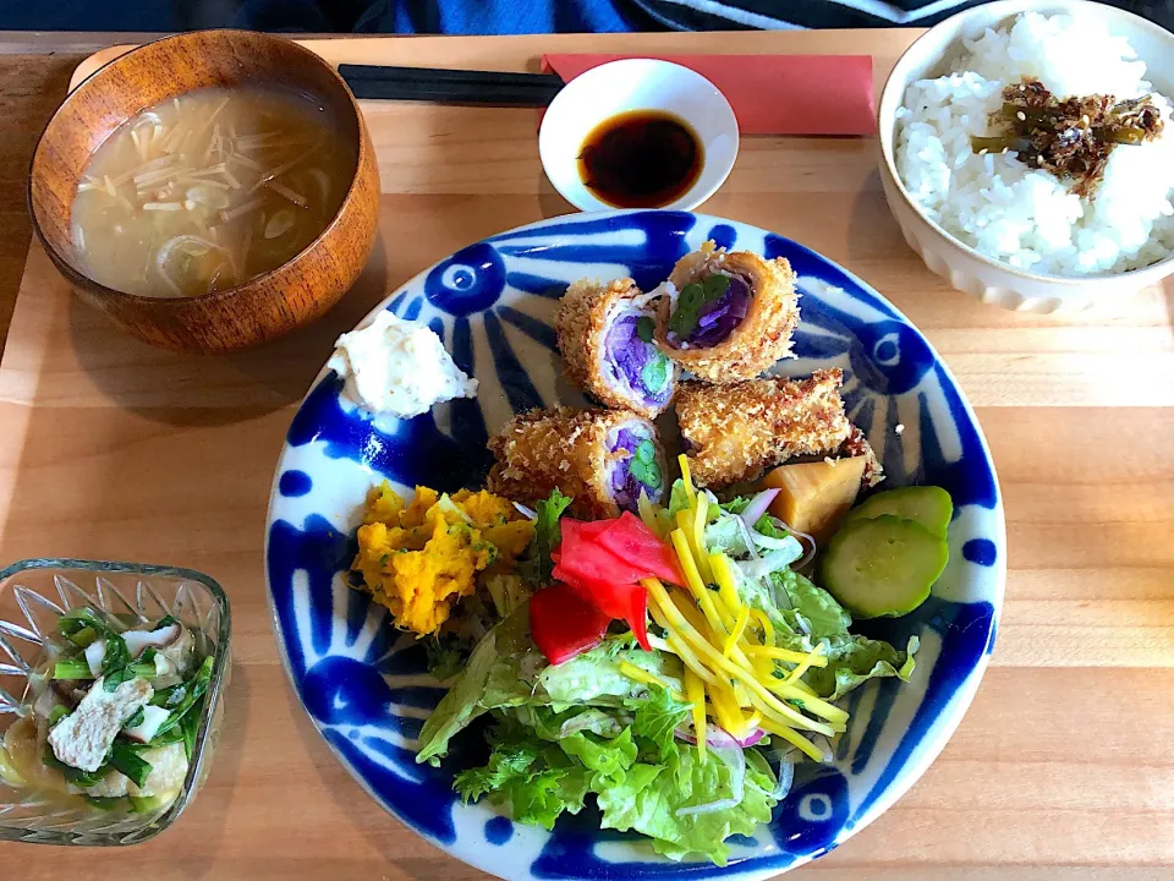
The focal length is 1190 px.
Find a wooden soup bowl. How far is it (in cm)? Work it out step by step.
Location: (160, 85)
Edge pixels: (87, 80), (334, 302)
Size in pixels = √((334 − 87)² + (302 − 80)²) = 332 px
True size ≈ 10.7 cm
Depth = focal length × true size / size in pixels = 1190 × 10.7 / 332 = 38.4 cm
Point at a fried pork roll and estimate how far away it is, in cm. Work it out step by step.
Location: (764, 426)
Edge pixels: (681, 431), (857, 428)
Size in pixels = √((857 − 681)² + (431 − 428)²) = 176 px
True size ≈ 5.8 cm
Depth = focal length × true size / size in pixels = 1190 × 5.8 / 176 = 39.2 cm
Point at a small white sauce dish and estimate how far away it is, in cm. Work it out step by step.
Location: (636, 96)
Edge pixels: (538, 132), (736, 118)
Size in pixels = √((736 − 538)² + (132 − 118)²) = 198 px
True size ≈ 7.5 cm
Depth = focal length × true size / size in pixels = 1190 × 7.5 / 198 = 45.1 cm
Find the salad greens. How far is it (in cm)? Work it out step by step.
Location: (652, 693)
Edge pixels: (417, 759), (916, 638)
Size in pixels = √((916 − 417)² + (759 − 638)²) = 513 px
True size ≈ 14.9 cm
Depth = focal length × true size / size in pixels = 1190 × 14.9 / 513 = 34.6 cm
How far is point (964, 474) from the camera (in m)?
0.367
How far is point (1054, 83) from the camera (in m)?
0.409
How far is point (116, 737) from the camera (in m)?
0.348
